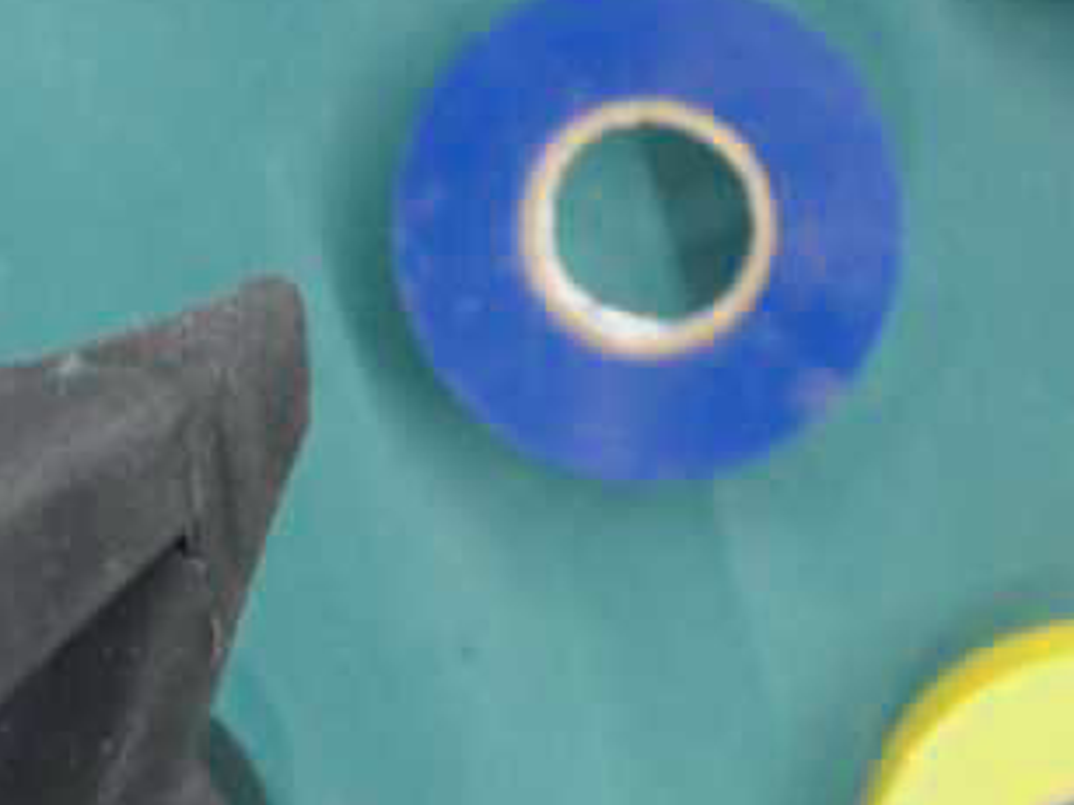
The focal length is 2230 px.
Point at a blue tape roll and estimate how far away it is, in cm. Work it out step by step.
Pixel: (624, 397)
Edges: (397, 229), (897, 229)
Apparent size = 897 - 397 = 500 px
Real size ≈ 7.3 cm
Distance from the camera = focal length · real size / apparent size = 2230 · 7.3 / 500 = 32.6 cm
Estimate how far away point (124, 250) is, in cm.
34.6
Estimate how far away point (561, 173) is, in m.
0.342
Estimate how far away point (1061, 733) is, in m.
0.330
